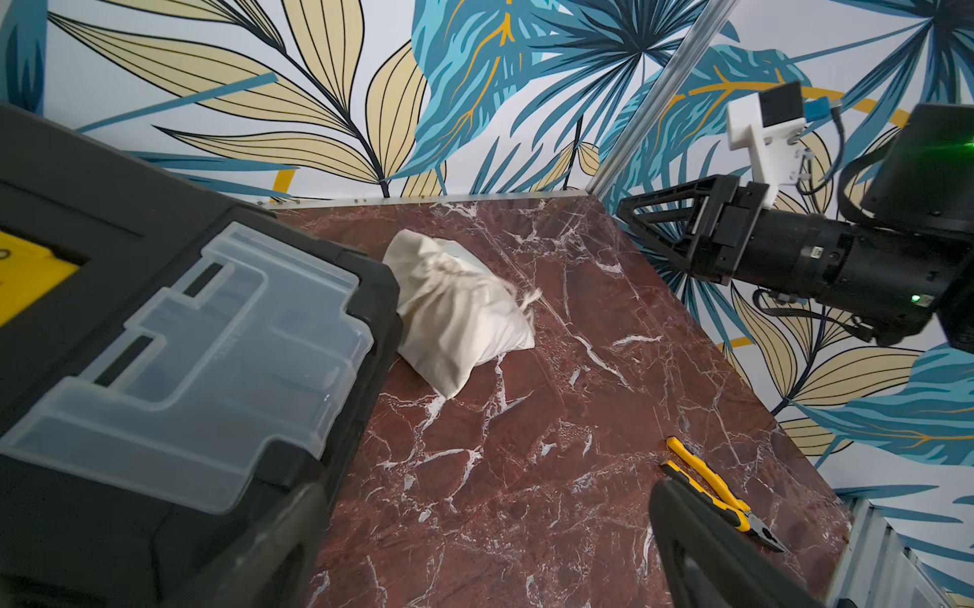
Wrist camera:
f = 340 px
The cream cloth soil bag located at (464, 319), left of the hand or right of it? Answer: left
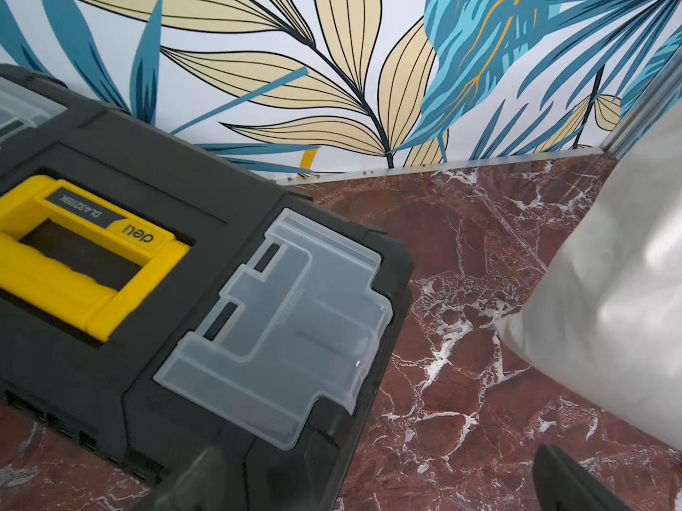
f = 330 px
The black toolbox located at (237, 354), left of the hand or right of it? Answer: left
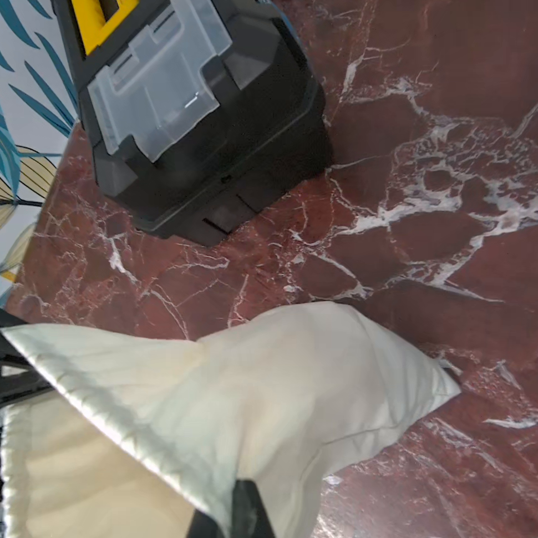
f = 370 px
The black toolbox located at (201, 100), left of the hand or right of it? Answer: left
